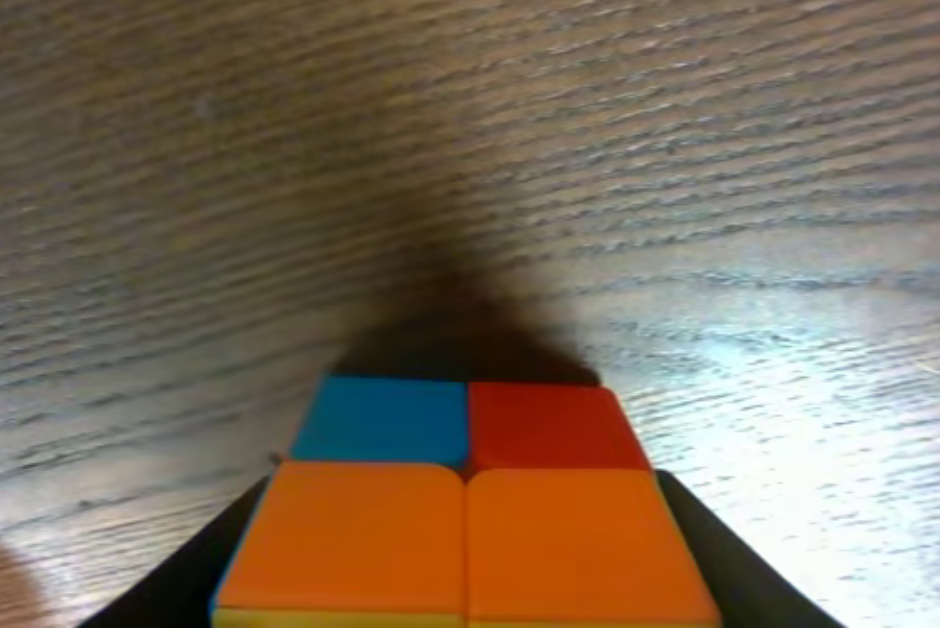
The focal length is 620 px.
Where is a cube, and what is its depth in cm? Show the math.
Location: (578, 557)
Edge pixels: (469, 548), (685, 548)
Span in pixels = 685 - 469 = 216 px
True span: about 2.4 cm
Depth = focal length * true span / span in pixels = 620 * 2.4 / 216 = 6.9 cm
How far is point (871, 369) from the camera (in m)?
0.106
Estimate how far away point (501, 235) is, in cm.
9.9
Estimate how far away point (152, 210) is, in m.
0.098
